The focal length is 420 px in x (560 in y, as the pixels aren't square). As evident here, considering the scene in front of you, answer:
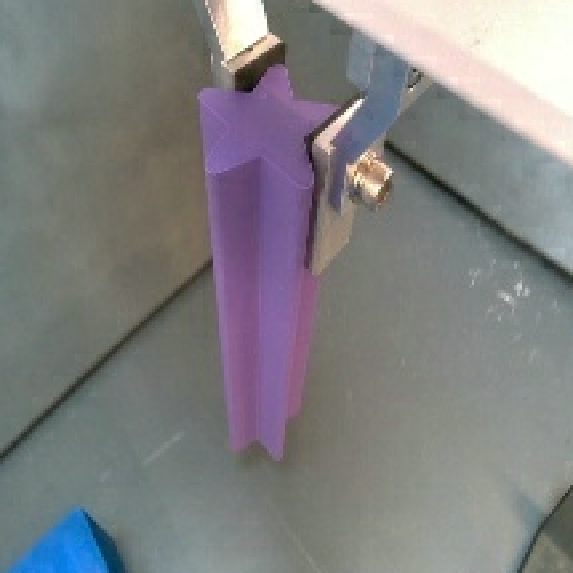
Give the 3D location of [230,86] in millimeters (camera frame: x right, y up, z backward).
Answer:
(-18, 49, -135)

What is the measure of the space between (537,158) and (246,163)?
0.302m

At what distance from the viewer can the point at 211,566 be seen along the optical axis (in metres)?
0.232

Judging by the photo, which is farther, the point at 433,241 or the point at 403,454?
the point at 433,241

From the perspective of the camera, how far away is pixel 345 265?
33.6cm

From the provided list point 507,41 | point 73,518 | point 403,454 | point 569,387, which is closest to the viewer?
point 507,41

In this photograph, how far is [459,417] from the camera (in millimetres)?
279

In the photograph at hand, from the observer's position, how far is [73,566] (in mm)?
185

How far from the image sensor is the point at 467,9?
6.8 centimetres

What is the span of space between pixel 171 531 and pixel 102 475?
0.054m

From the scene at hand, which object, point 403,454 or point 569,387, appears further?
point 569,387

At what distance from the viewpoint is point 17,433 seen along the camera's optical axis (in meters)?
0.256

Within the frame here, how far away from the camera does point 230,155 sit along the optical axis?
12.4 cm

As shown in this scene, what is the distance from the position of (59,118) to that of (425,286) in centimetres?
27.6

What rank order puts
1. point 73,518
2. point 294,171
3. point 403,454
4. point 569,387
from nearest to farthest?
1. point 294,171
2. point 73,518
3. point 403,454
4. point 569,387

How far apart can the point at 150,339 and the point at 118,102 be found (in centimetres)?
12.8

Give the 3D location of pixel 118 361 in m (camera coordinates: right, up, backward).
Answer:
(-0.121, -0.040, -0.291)

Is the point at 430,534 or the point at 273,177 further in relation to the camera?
the point at 430,534

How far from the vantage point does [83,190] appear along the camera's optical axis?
27.4 centimetres

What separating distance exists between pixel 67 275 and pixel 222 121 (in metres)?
0.192

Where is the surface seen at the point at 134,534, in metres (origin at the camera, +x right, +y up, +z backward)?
(-0.090, -0.110, -0.239)

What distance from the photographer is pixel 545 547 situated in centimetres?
23.7

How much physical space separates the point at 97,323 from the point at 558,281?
0.345 metres
